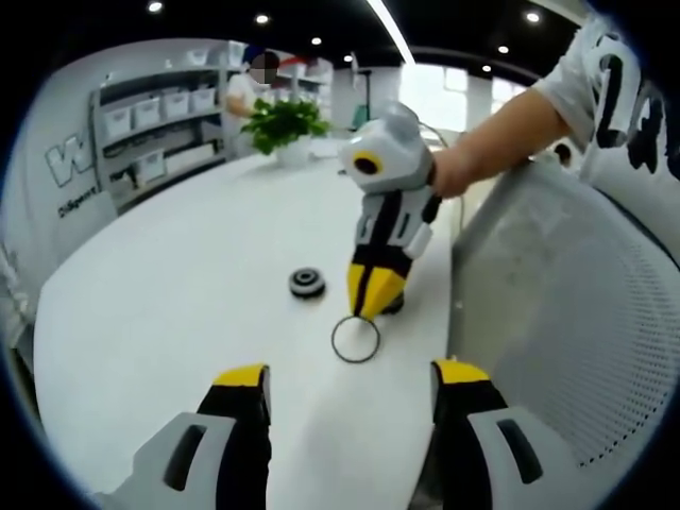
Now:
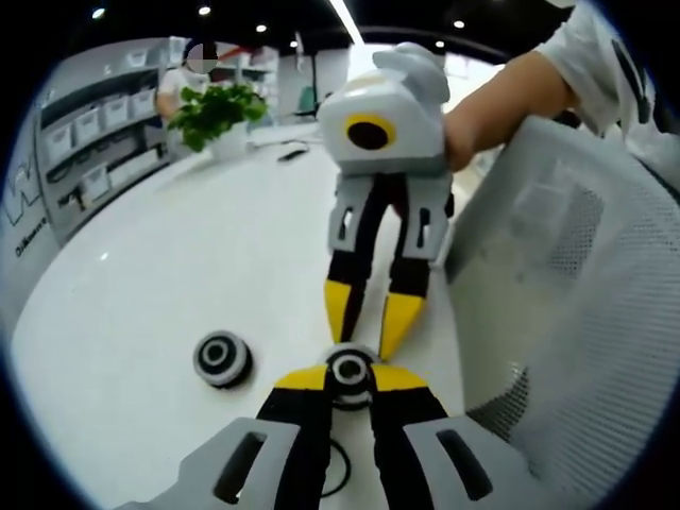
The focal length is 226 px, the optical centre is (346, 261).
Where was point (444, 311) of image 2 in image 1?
[445, 279]
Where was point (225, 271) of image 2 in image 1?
[305, 242]
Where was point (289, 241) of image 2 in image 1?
[350, 230]
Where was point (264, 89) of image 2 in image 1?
[318, 100]
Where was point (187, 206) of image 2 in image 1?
[263, 198]
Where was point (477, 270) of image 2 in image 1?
[474, 261]
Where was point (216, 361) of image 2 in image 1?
[305, 280]
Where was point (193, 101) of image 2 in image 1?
[264, 111]
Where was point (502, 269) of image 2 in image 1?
[488, 259]
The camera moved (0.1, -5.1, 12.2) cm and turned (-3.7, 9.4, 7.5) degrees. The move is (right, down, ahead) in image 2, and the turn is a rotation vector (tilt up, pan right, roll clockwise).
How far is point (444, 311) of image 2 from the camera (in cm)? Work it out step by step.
Same point in image 1: (445, 279)
Lens distortion: too large to triangulate
Depth by eye ≈ 17.6 cm
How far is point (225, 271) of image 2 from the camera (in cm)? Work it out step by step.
Same point in image 1: (305, 242)
Lens distortion: too large to triangulate
Depth by eye ≈ 21.6 cm
